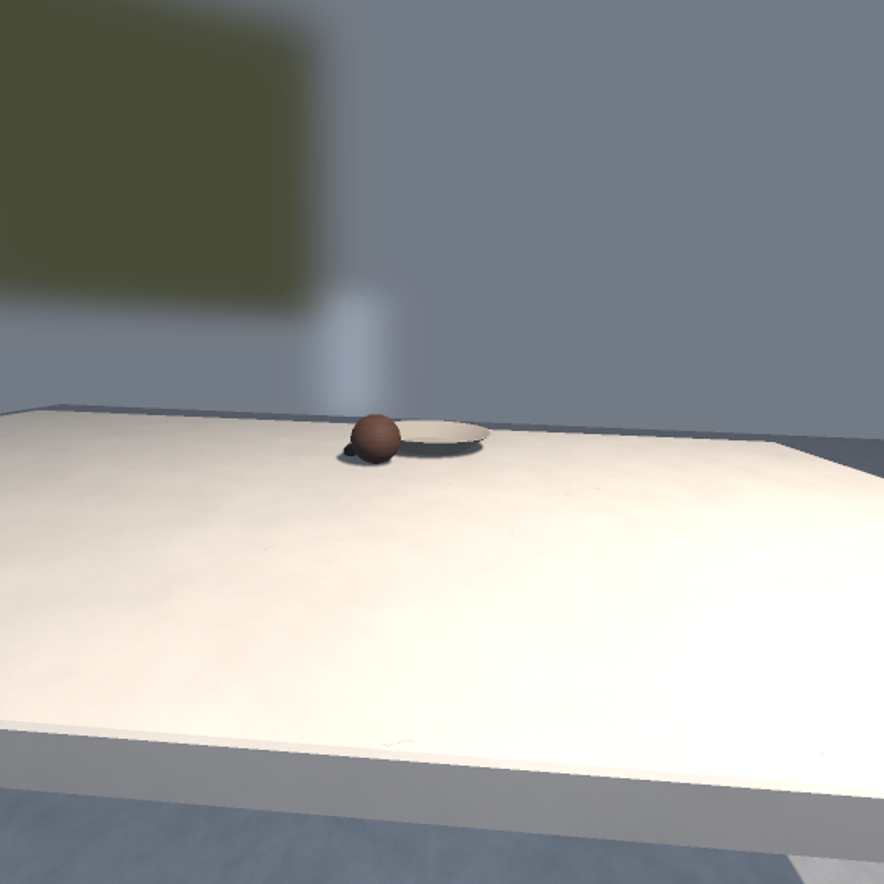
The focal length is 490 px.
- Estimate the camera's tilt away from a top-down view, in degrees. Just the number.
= 78
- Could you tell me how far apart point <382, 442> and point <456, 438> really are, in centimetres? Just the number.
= 18.2
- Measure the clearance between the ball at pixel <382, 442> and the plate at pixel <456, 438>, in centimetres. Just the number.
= 0.6
